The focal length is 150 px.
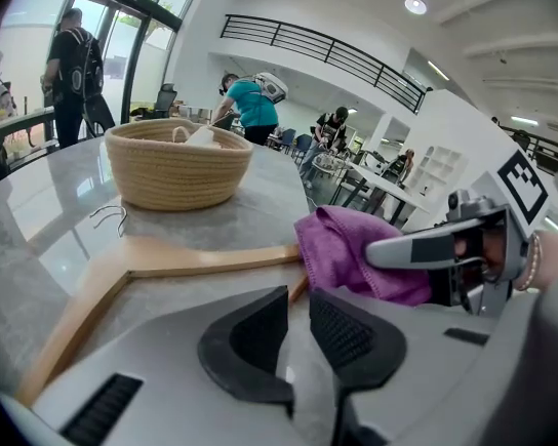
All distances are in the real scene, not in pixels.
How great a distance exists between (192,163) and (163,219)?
3.31 inches

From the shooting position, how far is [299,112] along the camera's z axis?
511.4cm

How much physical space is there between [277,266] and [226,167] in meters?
0.143

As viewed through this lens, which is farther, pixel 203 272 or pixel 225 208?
pixel 225 208

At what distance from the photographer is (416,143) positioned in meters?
2.886

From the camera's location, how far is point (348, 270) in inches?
5.49

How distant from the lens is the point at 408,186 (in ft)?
9.890

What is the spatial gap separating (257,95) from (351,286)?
1906 mm

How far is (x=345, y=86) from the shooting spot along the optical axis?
295.7 centimetres

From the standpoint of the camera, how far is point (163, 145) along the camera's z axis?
0.444 feet

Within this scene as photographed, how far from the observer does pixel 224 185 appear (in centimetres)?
21.7

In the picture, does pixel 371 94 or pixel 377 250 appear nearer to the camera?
pixel 377 250

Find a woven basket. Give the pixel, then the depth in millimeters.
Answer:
(181, 164), 157 millimeters

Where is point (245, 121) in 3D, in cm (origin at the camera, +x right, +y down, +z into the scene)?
(-40.1, -113.8, 153.9)

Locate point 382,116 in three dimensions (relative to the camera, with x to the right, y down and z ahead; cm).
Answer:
(295.0, -310.5, 331.1)

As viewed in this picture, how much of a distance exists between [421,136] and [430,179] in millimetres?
1473

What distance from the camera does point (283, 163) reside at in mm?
593

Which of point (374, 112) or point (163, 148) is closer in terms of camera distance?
point (163, 148)

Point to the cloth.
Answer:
[345, 250]

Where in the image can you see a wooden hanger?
[174,257]
